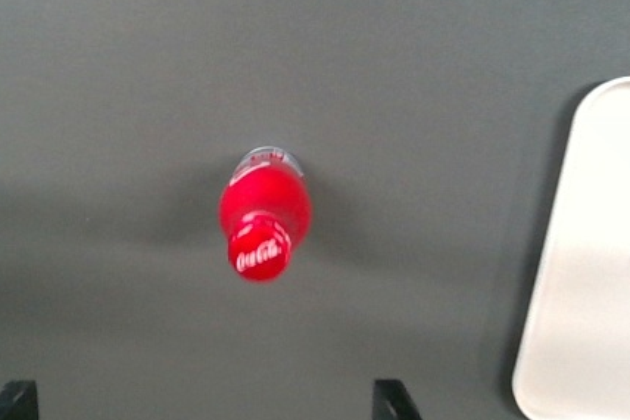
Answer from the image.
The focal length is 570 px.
**Question:** To pick up the red cap at (259, 242), how wide is it across?
A. 1.1in
B. 0.5in
**Answer:** A. 1.1in

**Question:** In this picture, how far from the camera is the red cap at (259, 242)?
A. 2.4in
B. 4.9in
C. 9.7in
**Answer:** C. 9.7in

